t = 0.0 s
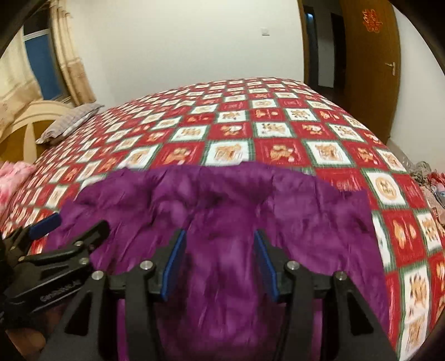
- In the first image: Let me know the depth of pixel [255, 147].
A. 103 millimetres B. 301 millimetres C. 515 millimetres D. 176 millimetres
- B
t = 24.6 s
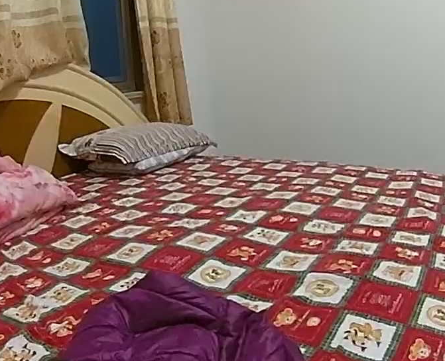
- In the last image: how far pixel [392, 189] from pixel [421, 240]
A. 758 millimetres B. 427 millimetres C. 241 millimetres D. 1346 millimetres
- B
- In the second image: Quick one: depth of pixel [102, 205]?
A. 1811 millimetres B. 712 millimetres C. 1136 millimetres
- C
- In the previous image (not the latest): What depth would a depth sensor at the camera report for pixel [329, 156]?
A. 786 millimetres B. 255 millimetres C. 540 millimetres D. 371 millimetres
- B
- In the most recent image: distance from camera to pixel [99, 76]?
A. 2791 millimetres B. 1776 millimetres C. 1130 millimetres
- B
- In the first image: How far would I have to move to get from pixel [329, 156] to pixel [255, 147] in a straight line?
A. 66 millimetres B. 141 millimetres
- B
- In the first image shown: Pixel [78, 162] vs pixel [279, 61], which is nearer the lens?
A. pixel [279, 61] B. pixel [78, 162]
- B
